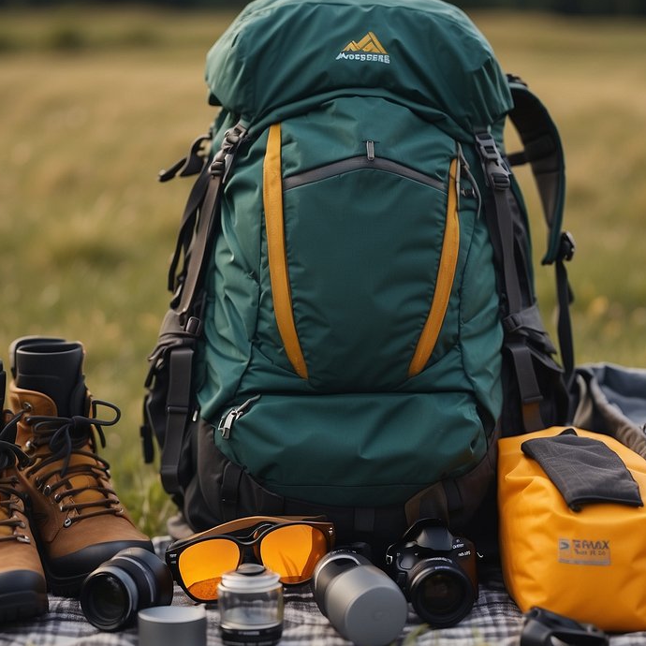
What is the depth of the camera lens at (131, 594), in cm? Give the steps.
Opposite edges: (83, 613), (166, 565)
Real size ~ 27.2 cm
Size in the image = sqrt((166 - 83)**2 + (613 - 565)**2) = 96 px
Focal length ~ 930 px
Depth = focal length * real size / size in the image = 930 * 27.2 / 96 = 263.5 cm
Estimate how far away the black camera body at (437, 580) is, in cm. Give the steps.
Opposite edges: (432, 519), (432, 628)
Real size ~ 31.3 cm
Size in the image = 628 - 519 = 109 px
Depth = focal length * real size / size in the image = 930 * 31.3 / 109 = 267.1 cm
